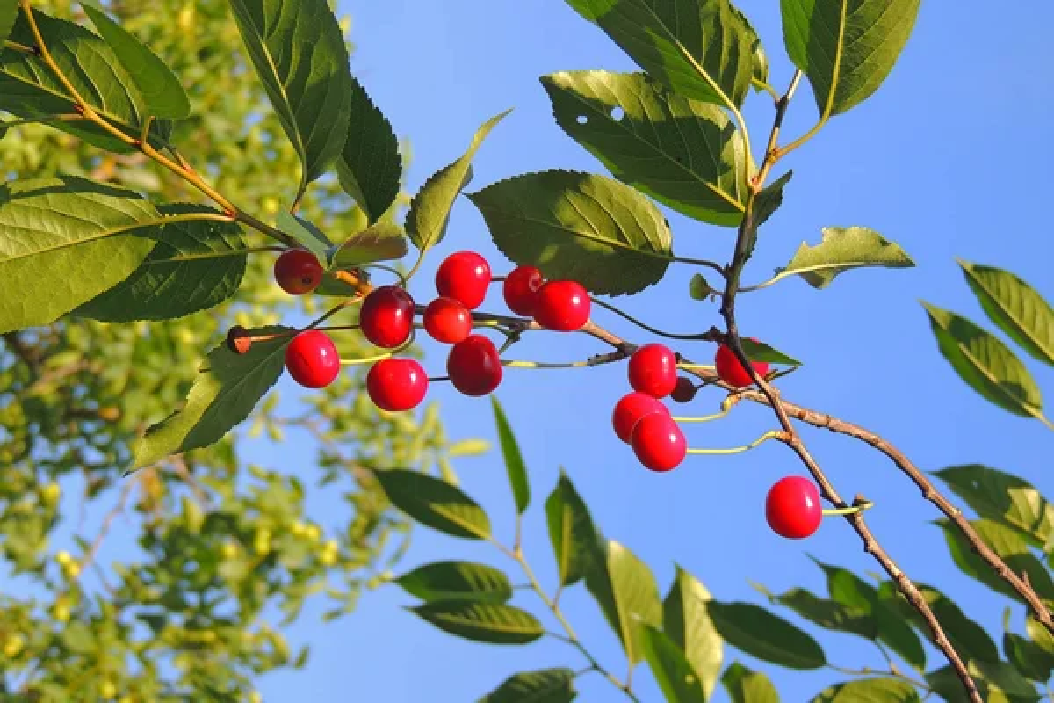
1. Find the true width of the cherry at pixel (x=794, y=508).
~1.8 cm
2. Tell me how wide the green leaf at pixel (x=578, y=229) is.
~2.9 cm
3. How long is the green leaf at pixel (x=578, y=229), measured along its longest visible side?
~5.8 cm
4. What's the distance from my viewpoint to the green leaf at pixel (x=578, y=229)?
~46.9 cm
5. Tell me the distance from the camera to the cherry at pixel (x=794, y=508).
~49.1 cm
